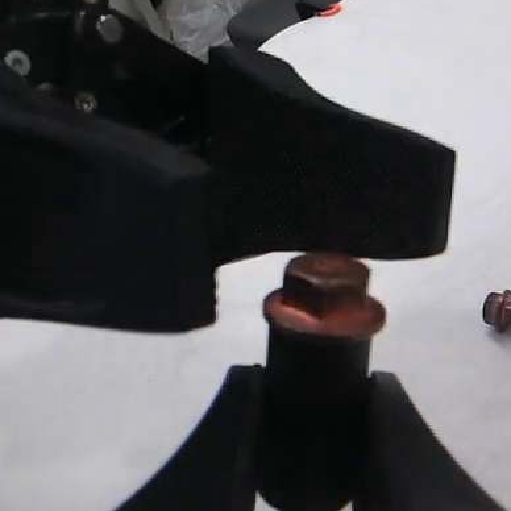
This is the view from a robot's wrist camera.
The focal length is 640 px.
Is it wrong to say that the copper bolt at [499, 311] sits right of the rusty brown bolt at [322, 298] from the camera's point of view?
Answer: no
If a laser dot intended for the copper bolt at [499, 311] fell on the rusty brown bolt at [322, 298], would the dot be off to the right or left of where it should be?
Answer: left
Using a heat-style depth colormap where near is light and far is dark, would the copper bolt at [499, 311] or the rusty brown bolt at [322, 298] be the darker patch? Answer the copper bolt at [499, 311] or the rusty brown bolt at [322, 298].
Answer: the copper bolt
